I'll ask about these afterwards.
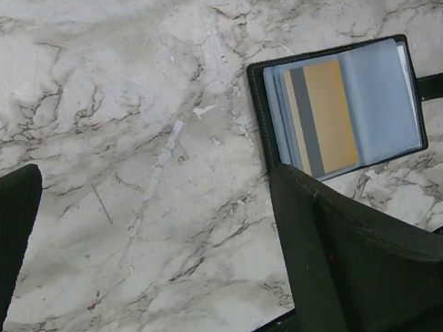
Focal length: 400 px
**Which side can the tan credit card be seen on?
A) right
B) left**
A

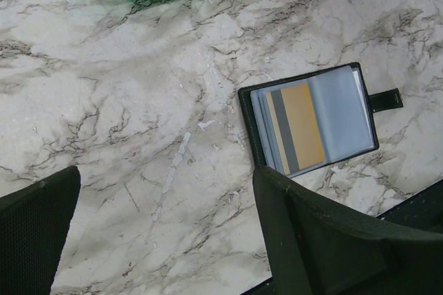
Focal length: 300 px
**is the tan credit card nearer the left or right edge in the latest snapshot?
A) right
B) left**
A

